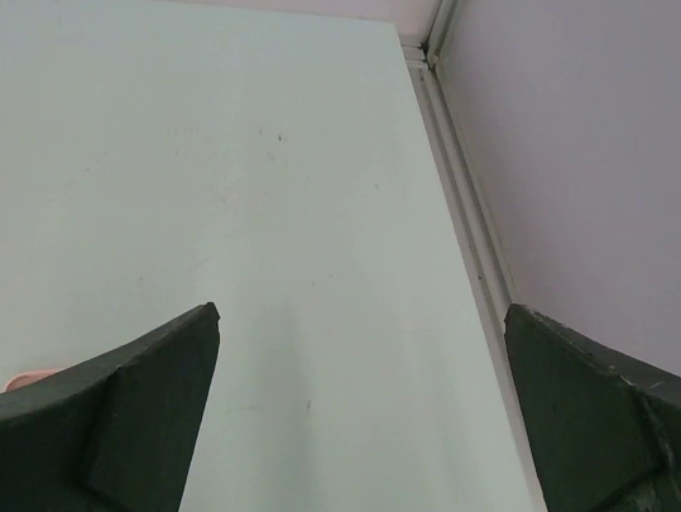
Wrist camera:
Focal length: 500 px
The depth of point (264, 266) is 17.4in.
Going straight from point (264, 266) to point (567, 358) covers 14.2in.
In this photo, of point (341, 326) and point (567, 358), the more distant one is point (341, 326).
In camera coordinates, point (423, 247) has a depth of 18.9in.
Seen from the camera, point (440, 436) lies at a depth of 15.2in.
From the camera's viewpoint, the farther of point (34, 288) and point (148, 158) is point (148, 158).
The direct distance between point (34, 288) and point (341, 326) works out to 9.7in.
